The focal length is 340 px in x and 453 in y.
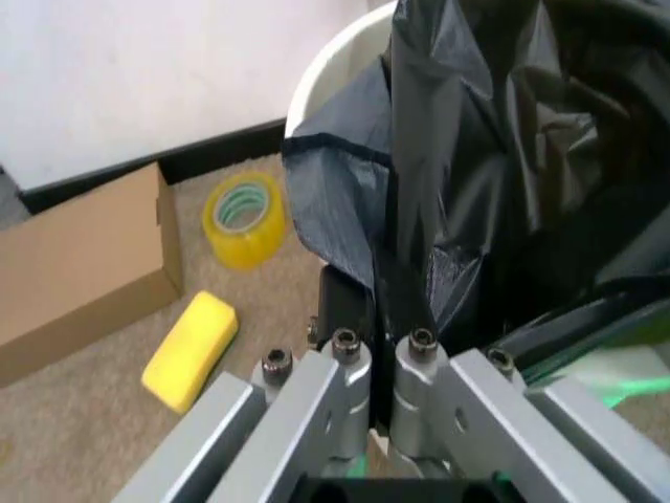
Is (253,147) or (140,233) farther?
(253,147)

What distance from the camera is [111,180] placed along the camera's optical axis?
0.595m

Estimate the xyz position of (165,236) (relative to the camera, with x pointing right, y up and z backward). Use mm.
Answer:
(-246, 21, -494)

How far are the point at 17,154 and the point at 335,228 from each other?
0.676m

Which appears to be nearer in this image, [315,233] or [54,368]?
[315,233]

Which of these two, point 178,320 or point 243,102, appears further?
point 243,102

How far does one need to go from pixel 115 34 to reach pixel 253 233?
0.287 m

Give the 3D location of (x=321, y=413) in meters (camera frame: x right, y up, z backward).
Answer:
(-0.003, -0.026, -0.073)

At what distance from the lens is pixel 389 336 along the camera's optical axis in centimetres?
9.5

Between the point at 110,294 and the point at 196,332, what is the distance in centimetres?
12.7

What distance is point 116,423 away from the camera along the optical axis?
40.7cm

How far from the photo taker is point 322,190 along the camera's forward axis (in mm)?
133

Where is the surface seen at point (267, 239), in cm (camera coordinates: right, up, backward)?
(-9.7, 1.7, -49.5)

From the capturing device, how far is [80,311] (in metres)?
0.436

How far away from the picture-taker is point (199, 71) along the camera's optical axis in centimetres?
52.2

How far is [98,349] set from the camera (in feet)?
1.520

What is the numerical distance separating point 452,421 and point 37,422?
1.778 feet

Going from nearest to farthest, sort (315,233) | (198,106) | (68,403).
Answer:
(315,233) < (68,403) < (198,106)

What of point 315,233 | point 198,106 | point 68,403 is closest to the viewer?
point 315,233

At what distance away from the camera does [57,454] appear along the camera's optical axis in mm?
397

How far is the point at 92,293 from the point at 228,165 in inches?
10.63

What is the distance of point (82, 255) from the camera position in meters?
0.476

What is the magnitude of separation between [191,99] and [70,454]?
0.402m
